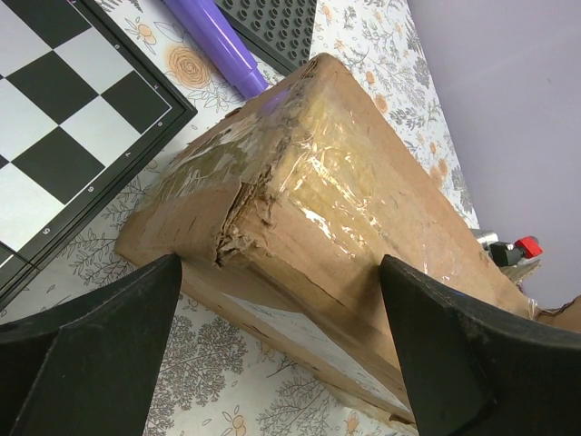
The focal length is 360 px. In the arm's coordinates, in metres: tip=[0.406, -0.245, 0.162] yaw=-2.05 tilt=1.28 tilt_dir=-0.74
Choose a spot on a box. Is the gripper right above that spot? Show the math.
Box: at (281, 209)
Going straight down, the gripper lands at: (280, 264)
Offset right in the picture ≈ -0.027 m
Offset up in the picture ≈ 0.010 m
Picture right, in the arm's axes = (cos(yaw), sin(yaw)) = (cos(-2.05), sin(-2.05)) = (-0.461, -0.887)
Picture up, in the arm's axes = (-sin(yaw), cos(yaw)) = (0.887, -0.461)
Move = offset right × picture right + offset up × picture up = -0.027 × (-0.461, -0.887) + 0.010 × (0.887, -0.461) = (0.021, 0.019) m
Goal = tip + move = (0.406, -0.245) + (0.021, 0.019) = (0.427, -0.226) m
Distance to move = √(0.021² + 0.019²) = 0.028 m
Lined up (within 0.02 m)? 0.028 ≥ 0.02, so no
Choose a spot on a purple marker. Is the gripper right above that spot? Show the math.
Purple marker: at (201, 17)
Going straight down, the gripper lands at: (280, 264)
Offset right in the picture ≈ 0.001 m
Offset up in the picture ≈ 0.221 m
Picture right, in the arm's axes = (cos(yaw), sin(yaw)) = (cos(-2.05), sin(-2.05)) = (-0.461, -0.887)
Picture up, in the arm's axes = (-sin(yaw), cos(yaw)) = (0.887, -0.461)
Move = offset right × picture right + offset up × picture up = 0.001 × (-0.461, -0.887) + 0.221 × (0.887, -0.461) = (0.196, -0.103) m
Goal = tip + move = (0.406, -0.245) + (0.196, -0.103) = (0.602, -0.348) m
Distance to move = √(0.196² + (-0.103)²) = 0.221 m
Lined up (within 0.02 m)? 0.221 ≥ 0.02, so no
